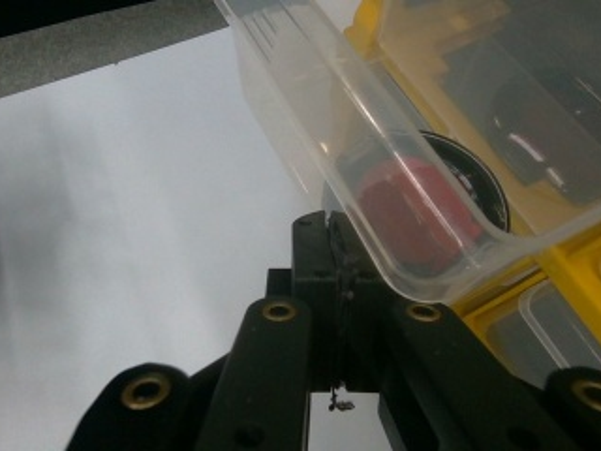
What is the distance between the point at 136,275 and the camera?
26.0 centimetres

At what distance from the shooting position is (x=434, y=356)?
0.064 meters

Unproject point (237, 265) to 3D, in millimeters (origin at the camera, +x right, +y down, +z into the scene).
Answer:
(-41, 26, 264)

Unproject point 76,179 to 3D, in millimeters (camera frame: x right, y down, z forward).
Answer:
(-163, -33, 290)

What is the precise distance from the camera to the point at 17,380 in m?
0.232

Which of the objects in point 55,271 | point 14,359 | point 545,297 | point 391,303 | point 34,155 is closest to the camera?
point 391,303

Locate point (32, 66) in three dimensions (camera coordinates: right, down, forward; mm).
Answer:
(-791, -469, 1169)

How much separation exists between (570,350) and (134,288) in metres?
0.230

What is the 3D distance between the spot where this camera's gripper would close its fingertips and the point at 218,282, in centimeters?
16.0

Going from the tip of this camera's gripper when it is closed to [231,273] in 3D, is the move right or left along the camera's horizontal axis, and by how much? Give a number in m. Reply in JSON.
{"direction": "left", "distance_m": 0.049}

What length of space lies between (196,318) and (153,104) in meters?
0.177

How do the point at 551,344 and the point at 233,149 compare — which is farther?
the point at 233,149

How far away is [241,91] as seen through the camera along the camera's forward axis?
0.327 meters

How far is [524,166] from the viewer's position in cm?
15.1

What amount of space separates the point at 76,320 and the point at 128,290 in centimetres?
3.6

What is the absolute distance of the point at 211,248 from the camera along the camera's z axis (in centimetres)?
26.9

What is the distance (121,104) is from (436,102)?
254 mm

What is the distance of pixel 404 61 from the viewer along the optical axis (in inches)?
7.00

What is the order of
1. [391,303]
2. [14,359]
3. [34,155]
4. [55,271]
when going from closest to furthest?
[391,303]
[14,359]
[55,271]
[34,155]

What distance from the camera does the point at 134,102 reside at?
1.051ft

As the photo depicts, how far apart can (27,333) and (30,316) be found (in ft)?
0.034

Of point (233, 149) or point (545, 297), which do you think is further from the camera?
point (233, 149)

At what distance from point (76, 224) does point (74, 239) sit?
1.1cm

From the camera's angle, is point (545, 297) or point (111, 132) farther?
point (111, 132)

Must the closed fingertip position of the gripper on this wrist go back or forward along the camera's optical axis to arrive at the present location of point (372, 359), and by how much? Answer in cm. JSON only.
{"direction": "back", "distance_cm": 2.9}

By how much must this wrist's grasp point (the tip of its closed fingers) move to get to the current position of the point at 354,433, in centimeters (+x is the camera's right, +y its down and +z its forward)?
(2.4, 10.8, 11.2)

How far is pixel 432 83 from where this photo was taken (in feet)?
0.562
